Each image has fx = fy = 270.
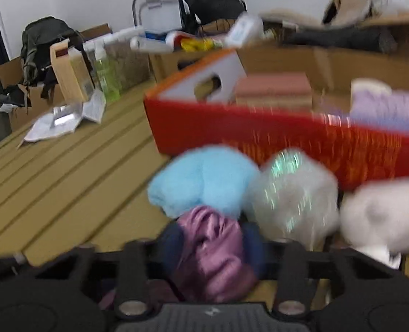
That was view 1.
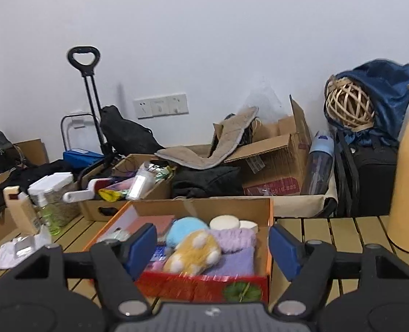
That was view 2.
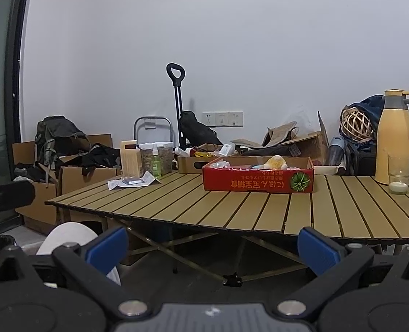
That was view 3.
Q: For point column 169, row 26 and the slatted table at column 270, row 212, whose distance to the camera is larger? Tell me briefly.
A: Point column 169, row 26, by depth.
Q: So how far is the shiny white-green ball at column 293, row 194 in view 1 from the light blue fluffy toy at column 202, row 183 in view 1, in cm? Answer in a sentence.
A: I get 6.7 cm.
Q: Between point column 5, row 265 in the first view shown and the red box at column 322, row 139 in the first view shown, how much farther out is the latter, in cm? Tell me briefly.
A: Approximately 6.5 cm.
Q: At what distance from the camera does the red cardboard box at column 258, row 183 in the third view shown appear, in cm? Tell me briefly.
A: 75.6 cm from the camera.
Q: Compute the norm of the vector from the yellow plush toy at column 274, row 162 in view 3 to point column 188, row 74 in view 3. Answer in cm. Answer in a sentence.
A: My estimate is 107.6 cm.
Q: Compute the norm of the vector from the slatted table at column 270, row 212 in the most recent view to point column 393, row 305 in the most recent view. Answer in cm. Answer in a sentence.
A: My estimate is 56.5 cm.
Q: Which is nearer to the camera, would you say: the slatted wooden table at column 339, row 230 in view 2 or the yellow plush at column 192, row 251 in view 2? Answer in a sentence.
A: It's the yellow plush.
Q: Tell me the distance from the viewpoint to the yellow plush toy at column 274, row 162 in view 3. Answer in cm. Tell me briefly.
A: Maybe 77.2 cm.
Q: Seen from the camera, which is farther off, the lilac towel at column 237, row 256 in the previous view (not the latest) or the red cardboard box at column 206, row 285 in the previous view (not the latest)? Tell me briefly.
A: The lilac towel, I'd say.
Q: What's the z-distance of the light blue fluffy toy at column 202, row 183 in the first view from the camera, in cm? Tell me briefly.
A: Estimated at 19.1 cm.
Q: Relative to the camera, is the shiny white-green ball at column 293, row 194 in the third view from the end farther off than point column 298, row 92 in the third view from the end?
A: no
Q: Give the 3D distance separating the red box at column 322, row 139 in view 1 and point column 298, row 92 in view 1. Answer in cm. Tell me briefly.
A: approx 14.9 cm
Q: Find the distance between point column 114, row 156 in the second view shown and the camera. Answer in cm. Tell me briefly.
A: Roughly 101.4 cm from the viewpoint.
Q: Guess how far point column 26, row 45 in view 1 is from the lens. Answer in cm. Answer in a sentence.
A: It's roughly 121.6 cm from the lens.
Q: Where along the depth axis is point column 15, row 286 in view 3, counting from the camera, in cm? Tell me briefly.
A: 5.5 cm from the camera.
